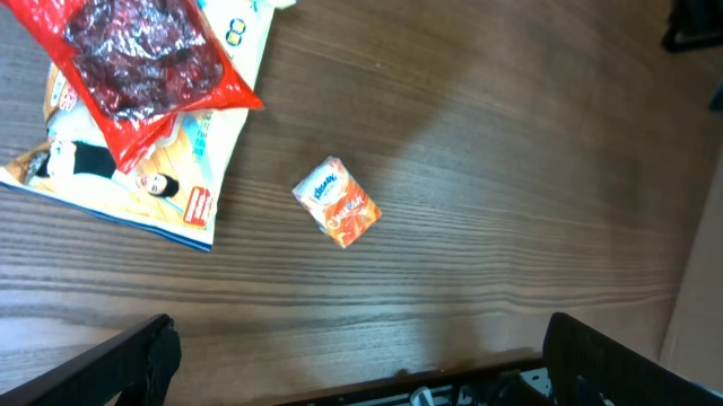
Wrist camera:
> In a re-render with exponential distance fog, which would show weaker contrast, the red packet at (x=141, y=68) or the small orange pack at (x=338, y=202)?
The small orange pack
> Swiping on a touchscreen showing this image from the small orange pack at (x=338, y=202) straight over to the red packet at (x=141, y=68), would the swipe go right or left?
Left
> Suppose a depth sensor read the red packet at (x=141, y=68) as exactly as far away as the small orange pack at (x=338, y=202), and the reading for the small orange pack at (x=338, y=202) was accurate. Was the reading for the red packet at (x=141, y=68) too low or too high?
Too high
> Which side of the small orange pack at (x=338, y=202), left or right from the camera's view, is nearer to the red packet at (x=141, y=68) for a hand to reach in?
Left
